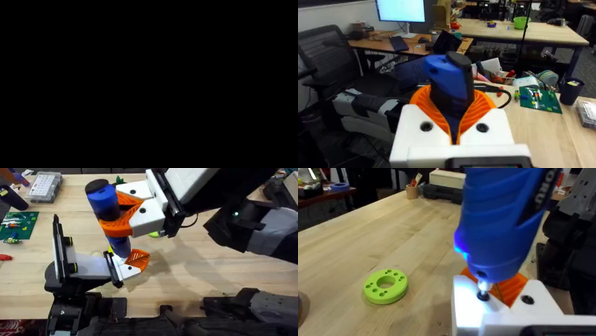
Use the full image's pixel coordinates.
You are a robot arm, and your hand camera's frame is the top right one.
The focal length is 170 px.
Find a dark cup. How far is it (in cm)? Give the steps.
Pixel: (571, 91)
Edges: (564, 103), (576, 78)
Size in pixels = sqrt((576 - 564)^2 + (103 - 78)^2) = 28 px
Physical size ≈ 12.1 cm
Depth = focal length * physical size / size in pixels = 170 * 12.1 / 28 = 73.5 cm
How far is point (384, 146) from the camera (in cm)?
168.6
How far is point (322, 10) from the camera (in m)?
1.95
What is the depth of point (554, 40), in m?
1.92
